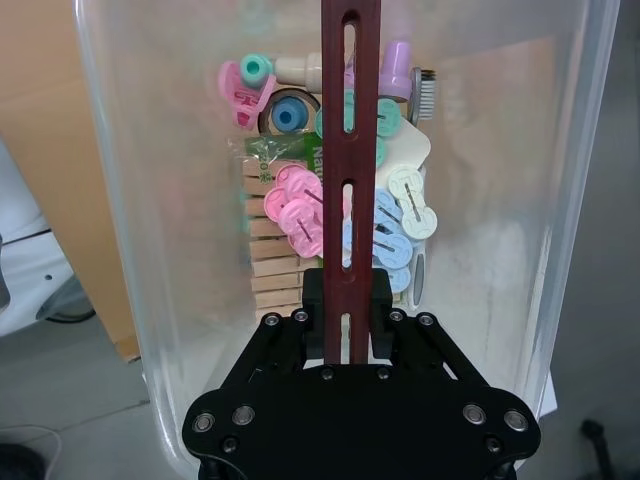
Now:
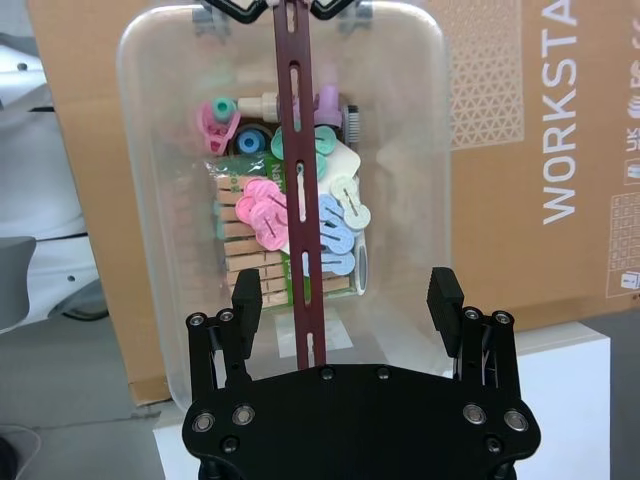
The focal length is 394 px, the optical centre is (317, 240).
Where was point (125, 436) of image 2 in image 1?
[138, 422]
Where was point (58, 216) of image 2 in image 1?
[24, 215]
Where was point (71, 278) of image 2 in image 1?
[48, 277]
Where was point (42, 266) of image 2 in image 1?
[15, 266]
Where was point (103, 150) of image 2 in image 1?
[41, 141]
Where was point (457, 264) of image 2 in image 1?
hidden
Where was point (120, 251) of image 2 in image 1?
[78, 228]
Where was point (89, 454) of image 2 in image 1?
[108, 445]
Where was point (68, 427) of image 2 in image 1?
[83, 425]
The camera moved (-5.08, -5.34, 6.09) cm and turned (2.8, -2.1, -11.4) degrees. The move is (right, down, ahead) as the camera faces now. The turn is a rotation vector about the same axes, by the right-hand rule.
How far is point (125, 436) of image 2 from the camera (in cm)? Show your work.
Same point in image 1: (138, 422)
Lens distortion: small
Without the rotation = (138, 422) rotated by (-2.8, 2.1, 11.4) degrees = (117, 404)
Parallax in y = 404 - 436 = -32 px
Pixels from centre = 404 - 240 = 164 px
Depth = (focal length * move down - pixels from centre * move ahead) / parallax = (394 * (-5.34) - 164 * 6.09) / (-32) = (-2103.96 - 998.76) / (-32) = -3102.72 / (-32) = 97.0 cm
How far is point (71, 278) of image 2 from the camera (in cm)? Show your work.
Same point in image 1: (48, 277)
Lens distortion: small
Without the rotation = (48, 277) rotated by (-2.8, 2.1, 11.4) degrees = (64, 244)
Parallax in y = 244 - 278 = -34 px
Pixels from centre = 244 - 240 = 4 px
Depth = (focal length * move down - pixels from centre * move ahead) / parallax = (394 * (-5.34) - 4 * 6.09) / (-34) = (-2103.96 - 24.36) / (-34) = -2128.32 / (-34) = 62.6 cm
